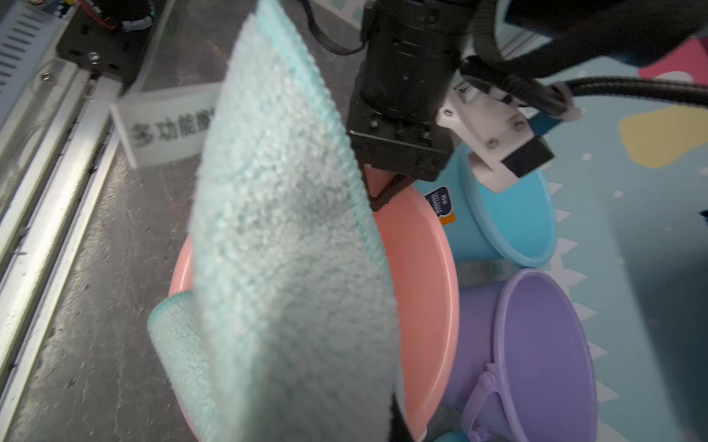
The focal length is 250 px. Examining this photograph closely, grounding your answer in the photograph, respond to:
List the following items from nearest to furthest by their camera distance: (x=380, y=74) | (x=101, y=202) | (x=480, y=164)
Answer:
1. (x=380, y=74)
2. (x=480, y=164)
3. (x=101, y=202)

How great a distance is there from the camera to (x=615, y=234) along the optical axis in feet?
1.59

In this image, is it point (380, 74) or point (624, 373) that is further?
point (624, 373)

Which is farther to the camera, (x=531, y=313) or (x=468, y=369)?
(x=531, y=313)

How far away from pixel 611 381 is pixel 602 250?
8.83 inches

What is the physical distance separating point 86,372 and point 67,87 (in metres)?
0.30

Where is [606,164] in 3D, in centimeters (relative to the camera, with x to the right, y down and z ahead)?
(53.9, -10.1, 51.7)

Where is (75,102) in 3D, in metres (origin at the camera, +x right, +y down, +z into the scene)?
(-0.320, -0.124, 0.289)

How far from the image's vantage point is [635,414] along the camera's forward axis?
422 mm

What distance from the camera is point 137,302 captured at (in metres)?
0.27

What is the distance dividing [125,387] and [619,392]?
74.5 cm

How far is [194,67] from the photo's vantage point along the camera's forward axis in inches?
14.60

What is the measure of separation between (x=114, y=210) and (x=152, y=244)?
0.172 ft

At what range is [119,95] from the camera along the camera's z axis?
12.33 inches

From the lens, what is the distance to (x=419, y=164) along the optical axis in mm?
156

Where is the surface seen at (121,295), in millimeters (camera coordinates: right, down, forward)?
(-242, 79, 263)

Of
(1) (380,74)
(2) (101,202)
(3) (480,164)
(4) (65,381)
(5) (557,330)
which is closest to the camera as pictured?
(1) (380,74)

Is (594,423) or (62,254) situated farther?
(594,423)

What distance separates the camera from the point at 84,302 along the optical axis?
0.816 feet

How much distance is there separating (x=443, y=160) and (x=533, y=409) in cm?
41.3

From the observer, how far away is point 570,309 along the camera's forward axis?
0.37 metres

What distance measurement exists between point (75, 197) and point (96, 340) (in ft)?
0.47

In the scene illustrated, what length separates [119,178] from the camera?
290 mm
